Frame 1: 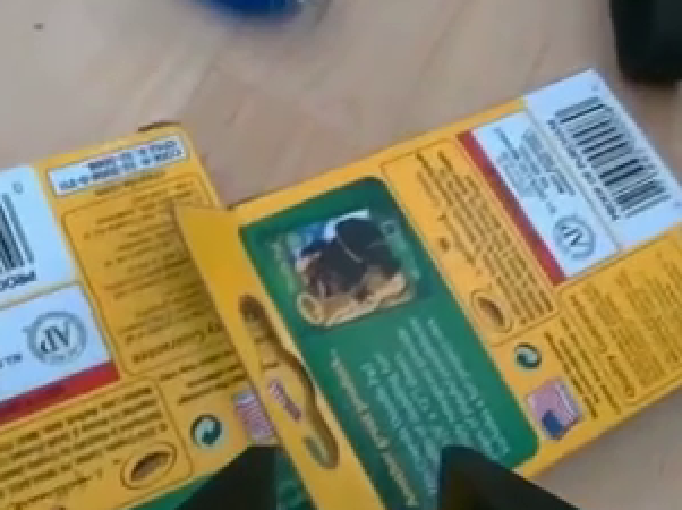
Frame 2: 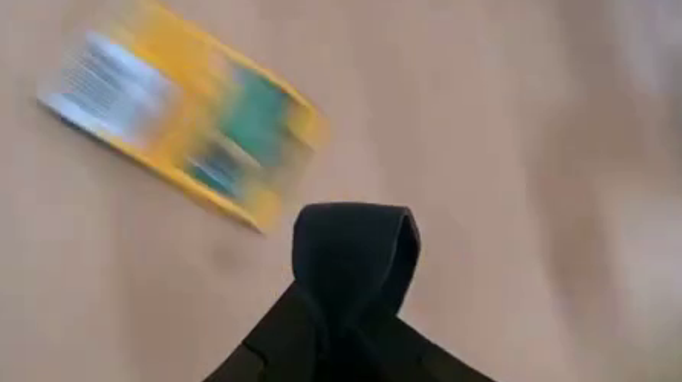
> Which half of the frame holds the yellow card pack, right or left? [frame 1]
right
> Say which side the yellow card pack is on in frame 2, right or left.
left
